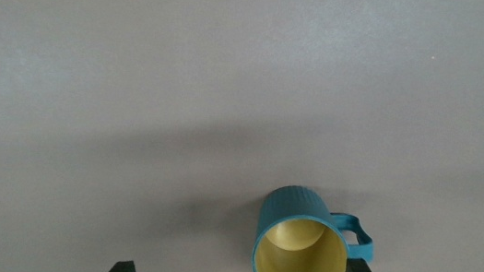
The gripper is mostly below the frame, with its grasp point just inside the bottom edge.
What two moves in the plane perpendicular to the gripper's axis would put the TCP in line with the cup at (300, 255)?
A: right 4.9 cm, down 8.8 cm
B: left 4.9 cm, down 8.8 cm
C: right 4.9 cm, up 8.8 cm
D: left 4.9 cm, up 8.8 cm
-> A
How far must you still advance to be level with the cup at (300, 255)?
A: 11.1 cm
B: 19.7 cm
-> B
